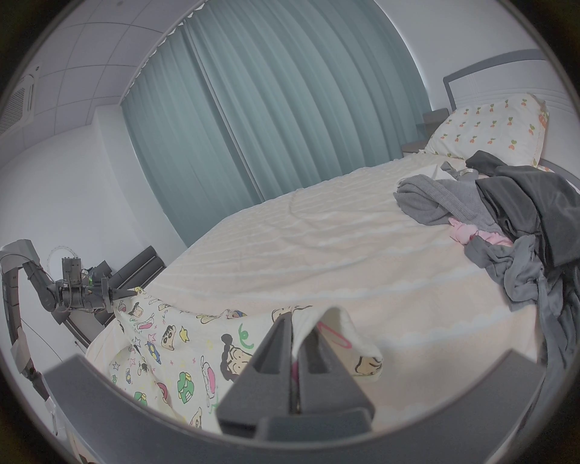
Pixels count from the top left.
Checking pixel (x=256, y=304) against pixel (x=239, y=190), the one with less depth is pixel (x=256, y=304).
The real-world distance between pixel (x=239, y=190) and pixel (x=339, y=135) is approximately 105 centimeters.
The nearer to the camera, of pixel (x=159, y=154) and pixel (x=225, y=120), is pixel (x=225, y=120).
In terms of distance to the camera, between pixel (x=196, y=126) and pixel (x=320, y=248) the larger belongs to pixel (x=196, y=126).
